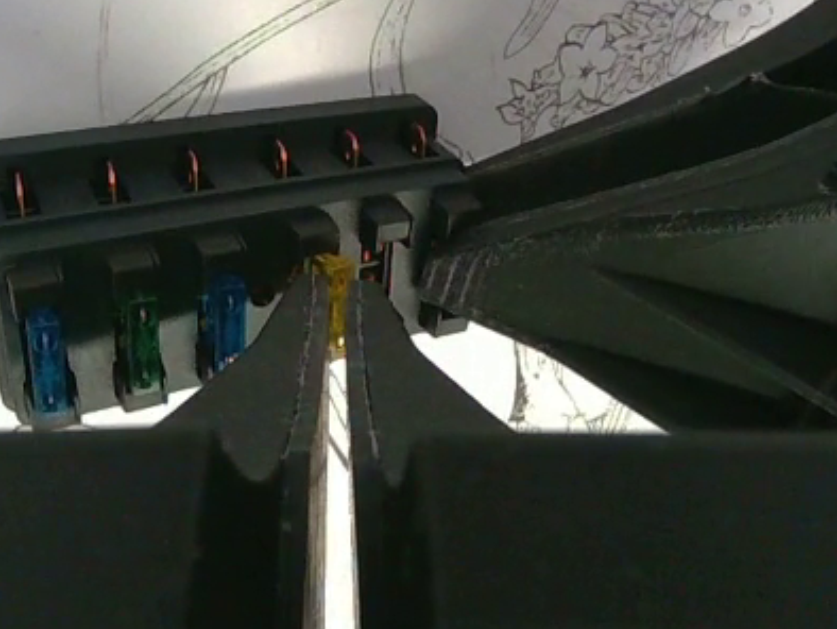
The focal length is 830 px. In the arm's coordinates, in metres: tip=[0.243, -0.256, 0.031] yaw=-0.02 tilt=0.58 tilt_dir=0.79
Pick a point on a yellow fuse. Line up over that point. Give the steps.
Yellow fuse: pixel (334, 266)
Going straight down, the gripper lands at: (250, 210)
Gap right in the image ≈ 0.005 m
Gap up in the image ≈ 0.004 m
Image right, in the arm's axes = (cos(yaw), sin(yaw)) = (cos(-0.02), sin(-0.02)) = (1.000, -0.020)
Image up, in the arm's axes = (-sin(yaw), cos(yaw)) = (0.020, 1.000)
Move = gap right · image right + gap up · image up = 0.005 · (1.000, -0.020) + 0.004 · (0.020, 1.000) = (0.005, 0.004) m
Goal = tip + move = (0.243, -0.256) + (0.005, 0.004) = (0.248, -0.252) m
Length of the move = √(0.005² + 0.004²) = 0.006 m
Lined up to begin with (within 0.02 m)? 0.006 < 0.02, so yes
